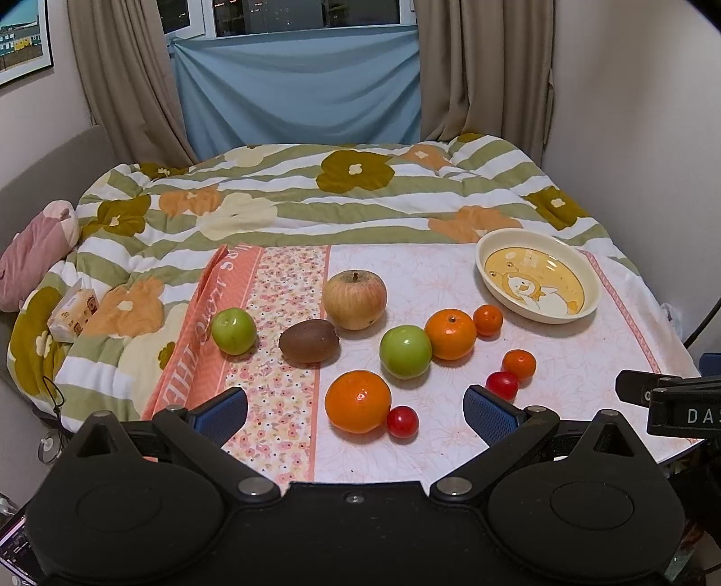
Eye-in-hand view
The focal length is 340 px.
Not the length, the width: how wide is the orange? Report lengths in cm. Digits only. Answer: 5.9
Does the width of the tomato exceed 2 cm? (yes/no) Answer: Yes.
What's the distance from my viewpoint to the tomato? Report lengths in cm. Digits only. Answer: 28.9
